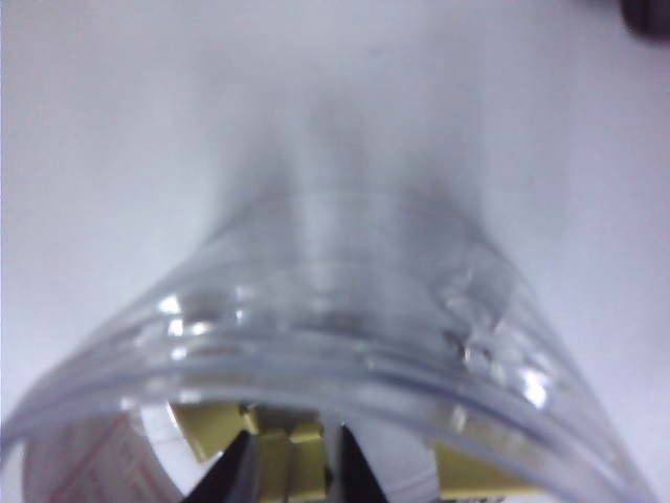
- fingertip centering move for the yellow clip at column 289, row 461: left: 0.4 centimetres, down: 1.8 centimetres
